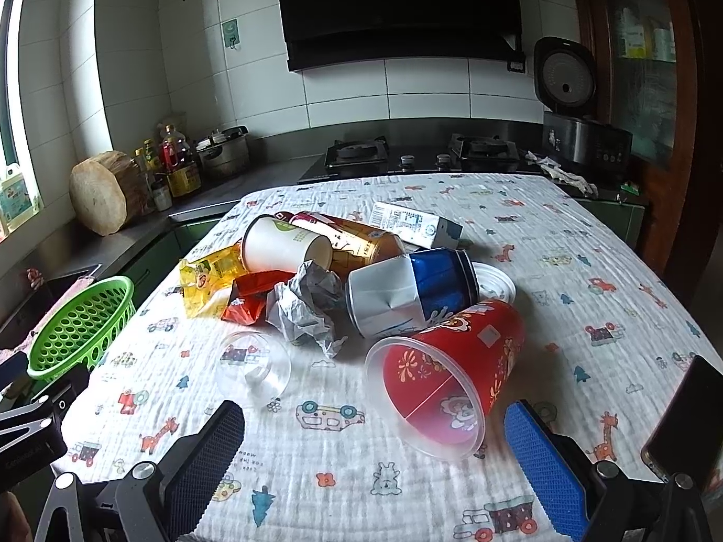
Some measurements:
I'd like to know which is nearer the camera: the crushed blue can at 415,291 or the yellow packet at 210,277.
The crushed blue can.

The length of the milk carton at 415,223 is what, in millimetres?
124 mm.

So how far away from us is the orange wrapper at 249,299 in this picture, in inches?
11.6 in.

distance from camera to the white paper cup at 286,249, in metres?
0.314 m.

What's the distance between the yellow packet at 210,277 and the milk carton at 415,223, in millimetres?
252 mm.

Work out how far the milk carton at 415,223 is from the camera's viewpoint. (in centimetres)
38.4 cm.

